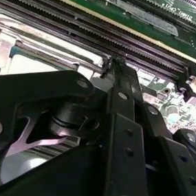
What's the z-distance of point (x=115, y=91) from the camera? about 12.3 cm
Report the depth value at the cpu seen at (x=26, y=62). about 16.8 cm
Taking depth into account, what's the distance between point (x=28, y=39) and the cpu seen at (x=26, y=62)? about 1.5 cm
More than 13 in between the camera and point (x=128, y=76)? no
